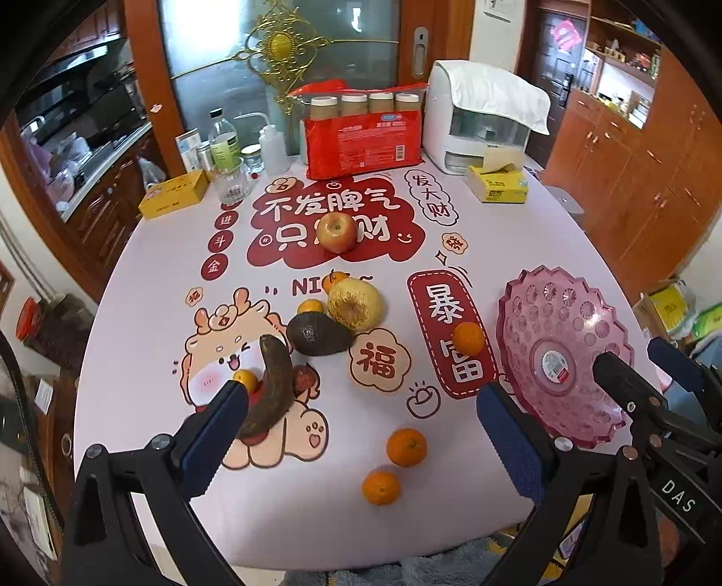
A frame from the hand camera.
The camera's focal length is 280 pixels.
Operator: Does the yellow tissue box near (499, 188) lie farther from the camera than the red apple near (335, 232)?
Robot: yes
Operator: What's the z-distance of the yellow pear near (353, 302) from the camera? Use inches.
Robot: about 13 inches
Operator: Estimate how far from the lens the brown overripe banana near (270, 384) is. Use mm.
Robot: about 287 millimeters
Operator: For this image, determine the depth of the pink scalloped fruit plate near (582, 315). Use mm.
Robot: about 349 millimeters
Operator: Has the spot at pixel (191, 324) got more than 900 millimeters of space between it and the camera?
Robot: no
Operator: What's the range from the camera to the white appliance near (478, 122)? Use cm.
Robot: about 49 centimeters
